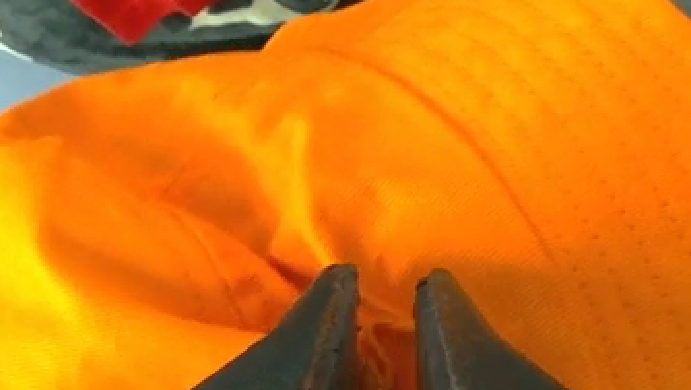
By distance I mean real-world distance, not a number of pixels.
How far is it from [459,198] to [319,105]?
0.136ft

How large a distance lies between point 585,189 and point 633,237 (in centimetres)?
1.3

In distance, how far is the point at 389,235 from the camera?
15.7cm

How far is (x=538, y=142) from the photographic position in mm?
160

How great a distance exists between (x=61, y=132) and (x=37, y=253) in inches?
1.49

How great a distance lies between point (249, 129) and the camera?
0.185 metres

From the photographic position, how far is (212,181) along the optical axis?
17.7 centimetres

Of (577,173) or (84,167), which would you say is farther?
(84,167)

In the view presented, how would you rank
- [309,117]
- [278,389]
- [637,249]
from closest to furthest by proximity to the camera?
1. [278,389]
2. [637,249]
3. [309,117]

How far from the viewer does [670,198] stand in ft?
0.503

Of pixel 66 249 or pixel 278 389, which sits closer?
pixel 278 389

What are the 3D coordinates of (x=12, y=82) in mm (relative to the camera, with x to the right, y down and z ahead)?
(-296, -101, 768)

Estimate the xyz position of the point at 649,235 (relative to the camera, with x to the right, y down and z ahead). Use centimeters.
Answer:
(5.7, 0.8, 15.3)

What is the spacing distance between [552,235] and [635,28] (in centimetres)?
4.6

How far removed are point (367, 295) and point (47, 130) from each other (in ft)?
0.306

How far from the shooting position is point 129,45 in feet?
1.858

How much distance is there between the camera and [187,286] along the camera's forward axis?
6.32 inches

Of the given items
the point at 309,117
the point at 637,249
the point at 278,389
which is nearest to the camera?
the point at 278,389

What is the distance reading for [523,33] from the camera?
174 millimetres

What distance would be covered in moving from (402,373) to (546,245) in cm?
3.7

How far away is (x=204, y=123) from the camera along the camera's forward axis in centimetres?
19.0

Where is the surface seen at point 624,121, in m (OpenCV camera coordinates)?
(0.054, -0.014, 0.159)

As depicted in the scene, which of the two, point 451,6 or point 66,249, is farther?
point 451,6
